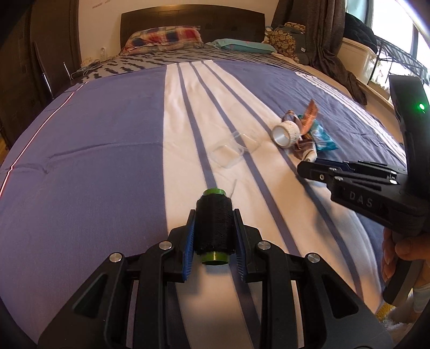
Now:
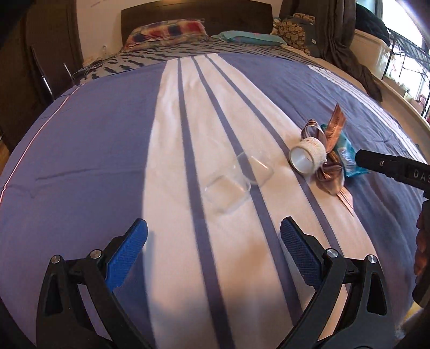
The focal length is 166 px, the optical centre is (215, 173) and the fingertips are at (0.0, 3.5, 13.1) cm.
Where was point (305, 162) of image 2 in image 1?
[283, 138]
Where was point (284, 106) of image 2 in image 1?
[270, 104]
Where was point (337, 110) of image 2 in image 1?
[311, 103]
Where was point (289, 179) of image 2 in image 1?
[272, 150]
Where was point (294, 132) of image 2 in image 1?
[277, 121]
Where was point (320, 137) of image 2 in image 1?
[296, 122]
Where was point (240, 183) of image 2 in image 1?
[236, 150]
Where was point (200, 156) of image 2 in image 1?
[206, 134]
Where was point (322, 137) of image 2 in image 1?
[298, 123]
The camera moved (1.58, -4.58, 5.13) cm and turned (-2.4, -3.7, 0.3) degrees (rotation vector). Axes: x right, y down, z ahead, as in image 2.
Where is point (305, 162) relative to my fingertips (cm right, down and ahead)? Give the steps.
In image 1: (283, 138)
Lens distortion: too large to triangulate
Depth ≈ 14.2 cm
Right of the camera ≈ 8.6 cm
Down from the camera ≈ -1.0 cm
From the fingertips = (right, down, depth) - fingertips = (8.6, -1.0, 14.2) - (0.0, 3.5, 13.1) = (8.6, -4.5, 1.1) cm
Between the fingers? no
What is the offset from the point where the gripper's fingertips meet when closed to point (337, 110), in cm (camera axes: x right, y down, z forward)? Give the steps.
In image 1: (311, 103)
Lens distortion: too large to triangulate
Depth ≈ 17.3 cm
Right of the camera ≈ 16.9 cm
Down from the camera ≈ -8.8 cm
From the fingertips = (right, down, depth) - fingertips = (16.9, -8.8, 17.3) - (0.0, 3.5, 13.1) = (16.9, -12.3, 4.2) cm
Between the fingers? no
